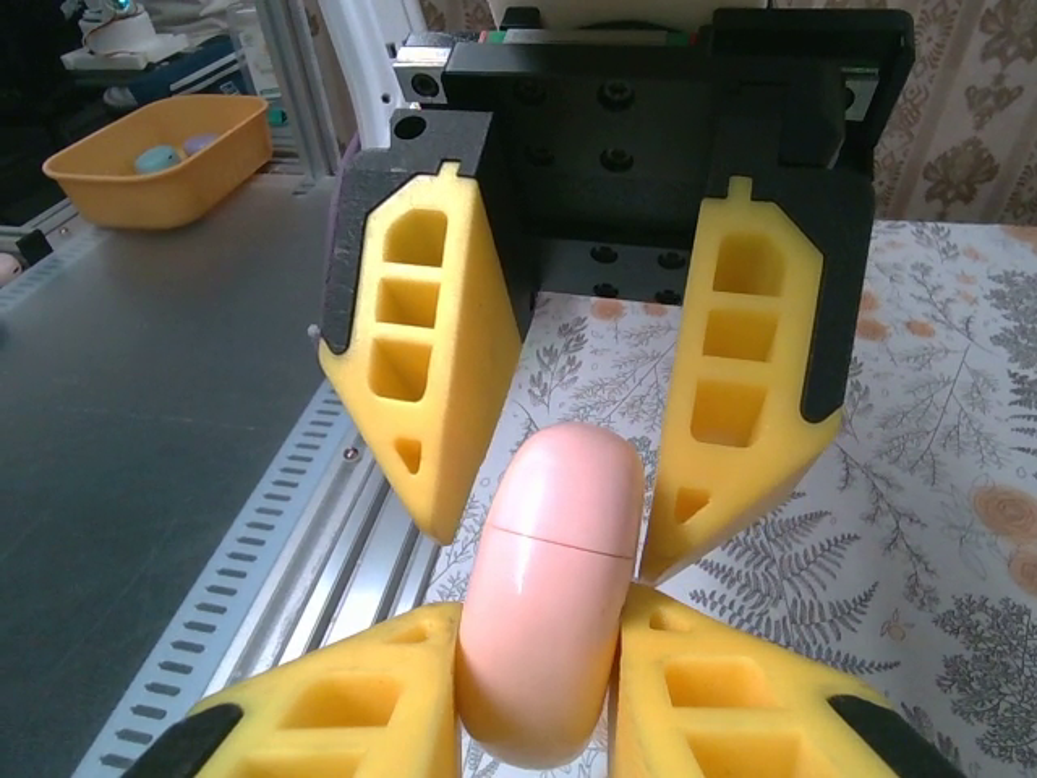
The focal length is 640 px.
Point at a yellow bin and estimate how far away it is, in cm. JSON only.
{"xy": [174, 193], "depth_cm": 64.7}
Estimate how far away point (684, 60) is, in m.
0.108
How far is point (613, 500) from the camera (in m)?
0.082
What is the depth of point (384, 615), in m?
0.336
